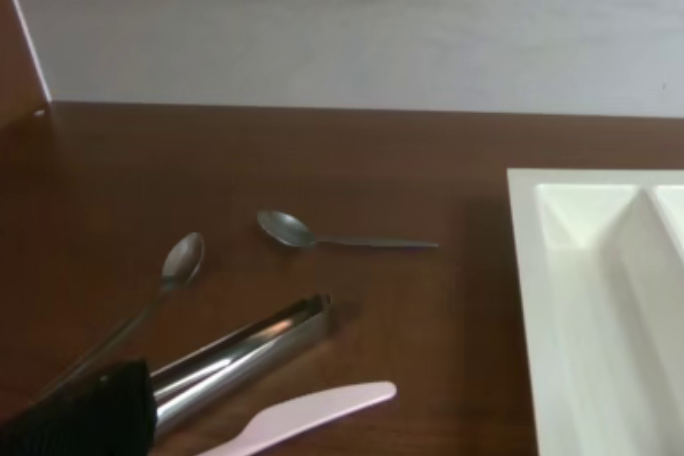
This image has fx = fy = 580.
Swiping the pale utensil @ (315, 408) toward the gripper: left or right, from the camera's view? Answer: right
If y counts upward from the bottom of the image, does max(y of the spoon @ (279, 224), y of the pale utensil @ (315, 408)) equal the y of the spoon @ (279, 224)? Answer: yes
Which of right or left would make the claim 'the spoon @ (279, 224) isn't on the gripper's ___' the truth, judging by the camera view? Answer: right
